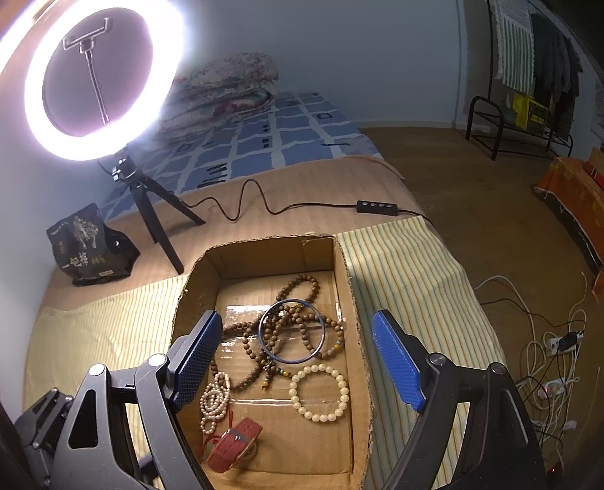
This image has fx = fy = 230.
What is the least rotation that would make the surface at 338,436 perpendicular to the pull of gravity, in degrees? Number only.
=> 3
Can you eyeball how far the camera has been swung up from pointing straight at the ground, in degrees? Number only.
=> 45
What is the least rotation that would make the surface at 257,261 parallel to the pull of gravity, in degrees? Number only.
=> 6
